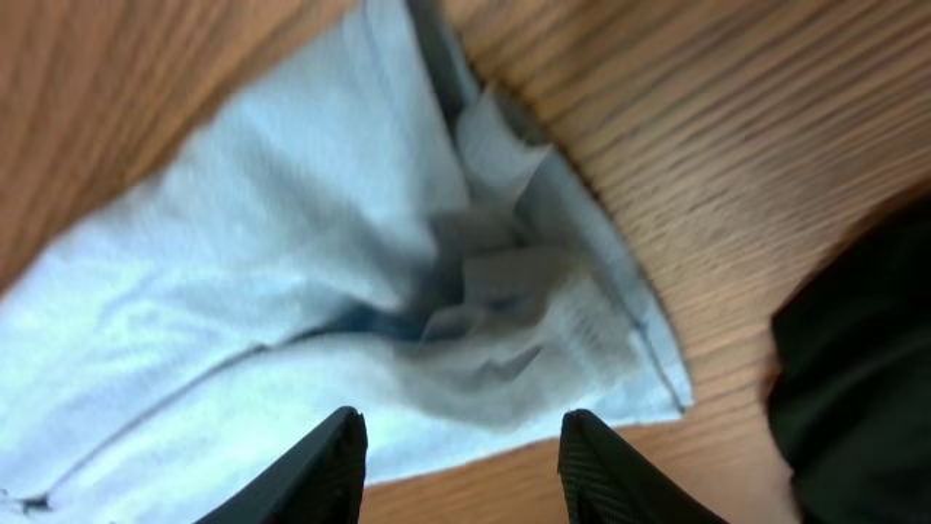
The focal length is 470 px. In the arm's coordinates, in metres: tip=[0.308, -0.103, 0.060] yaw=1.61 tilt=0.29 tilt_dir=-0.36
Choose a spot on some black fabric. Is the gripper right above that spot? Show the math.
Black fabric: at (851, 328)
Spot straight below the gripper: (481, 280)
Error right in the image ≈ 0.105 m
Error up in the image ≈ -0.011 m
Image right, in the arm's axes = (cos(yaw), sin(yaw)) = (cos(1.61), sin(1.61)) = (-0.039, 0.999)
Image up, in the arm's axes = (-sin(yaw), cos(yaw)) = (-0.999, -0.039)
Move = error right * image right + error up * image up = 0.105 * (-0.039, 0.999) + (-0.011) * (-0.999, -0.039) = (0.007, 0.105) m
Goal = tip + move = (0.308, -0.103) + (0.007, 0.105) = (0.315, 0.002) m
Distance to move = sqrt(0.007^2 + 0.105^2) = 0.105 m
Lined up (within 0.02 m)? 0.105 >= 0.02, so no
